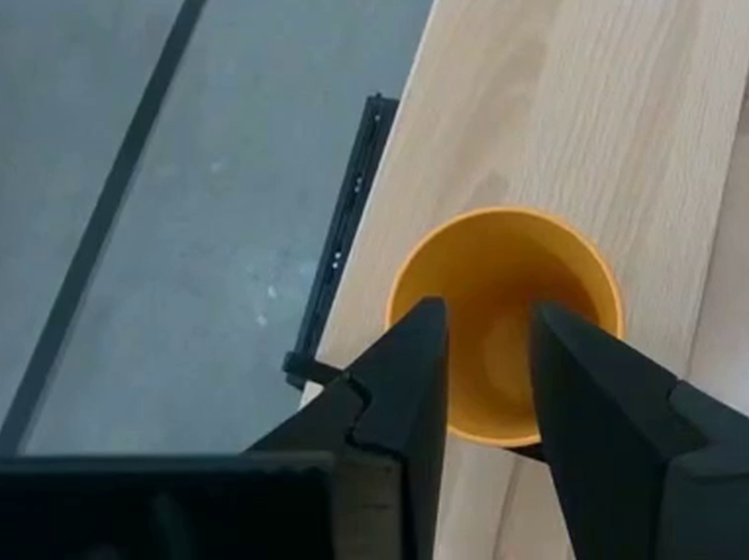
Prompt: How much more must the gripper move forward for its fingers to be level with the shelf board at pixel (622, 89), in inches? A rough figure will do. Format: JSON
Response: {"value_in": 11}

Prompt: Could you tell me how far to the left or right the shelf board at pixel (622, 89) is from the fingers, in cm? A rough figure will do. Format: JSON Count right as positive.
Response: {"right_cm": 10}

